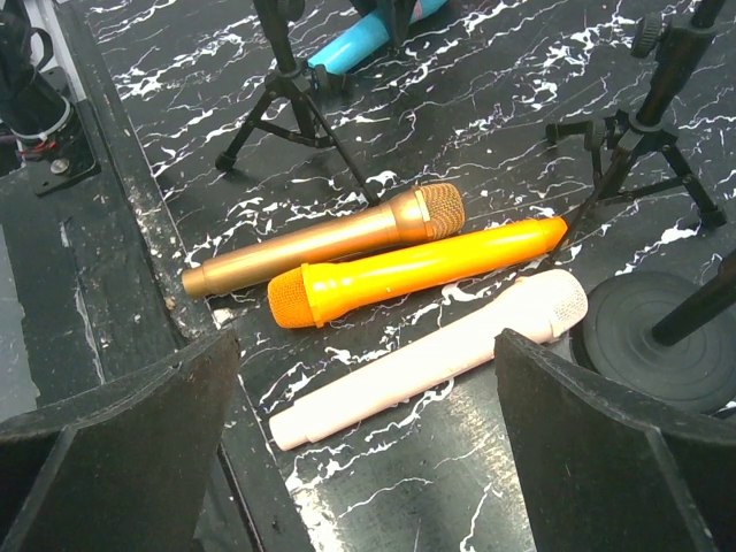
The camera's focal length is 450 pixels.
the surface at (x=290, y=155) observed depth (m): 0.446
depth at the orange microphone at pixel (x=414, y=270) (m): 0.337
the gold microphone at pixel (x=334, y=236) → the orange microphone at pixel (x=414, y=270) length (m): 0.071
farther item, the gold microphone at pixel (x=334, y=236) vs the pale peach-pink microphone at pixel (x=426, y=357): gold microphone
